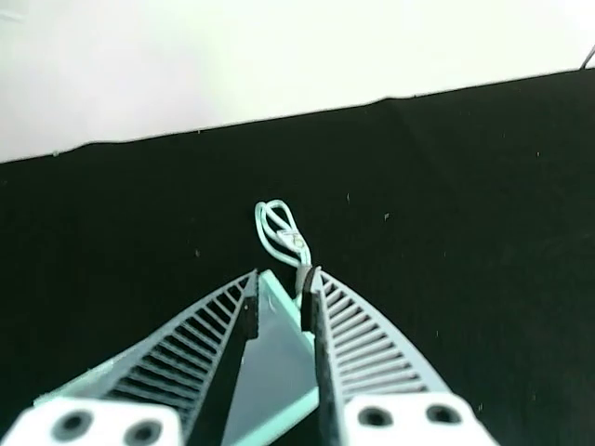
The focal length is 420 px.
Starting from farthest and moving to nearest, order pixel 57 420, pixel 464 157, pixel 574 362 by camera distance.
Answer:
pixel 464 157 > pixel 574 362 > pixel 57 420

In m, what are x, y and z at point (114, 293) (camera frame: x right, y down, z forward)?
(-0.155, 0.069, 0.381)

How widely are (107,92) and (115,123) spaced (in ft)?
0.12

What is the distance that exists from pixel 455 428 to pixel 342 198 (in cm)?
38.4

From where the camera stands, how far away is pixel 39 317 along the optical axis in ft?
1.20

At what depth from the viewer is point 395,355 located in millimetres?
94

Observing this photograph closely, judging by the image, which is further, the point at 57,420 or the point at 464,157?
the point at 464,157

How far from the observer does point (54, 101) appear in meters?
0.49

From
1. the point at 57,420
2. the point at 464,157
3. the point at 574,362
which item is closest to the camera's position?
the point at 57,420

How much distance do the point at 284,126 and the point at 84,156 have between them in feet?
0.73

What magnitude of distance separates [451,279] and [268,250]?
0.18 meters

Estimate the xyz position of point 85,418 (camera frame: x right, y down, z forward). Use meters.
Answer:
(-0.034, 0.034, 0.072)

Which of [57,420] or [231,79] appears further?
[231,79]

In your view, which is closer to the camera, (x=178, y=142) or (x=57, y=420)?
(x=57, y=420)

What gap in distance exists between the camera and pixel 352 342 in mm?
98

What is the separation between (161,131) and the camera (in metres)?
0.51

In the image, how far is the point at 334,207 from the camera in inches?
17.42

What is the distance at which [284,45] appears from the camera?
0.52 m

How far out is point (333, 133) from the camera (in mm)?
498

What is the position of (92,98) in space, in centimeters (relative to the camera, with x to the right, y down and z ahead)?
(-22.8, -13.8, 49.7)

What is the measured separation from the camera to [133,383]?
0.288 feet

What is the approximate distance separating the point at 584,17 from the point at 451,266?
47.9 centimetres

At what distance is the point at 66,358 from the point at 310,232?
24.0cm
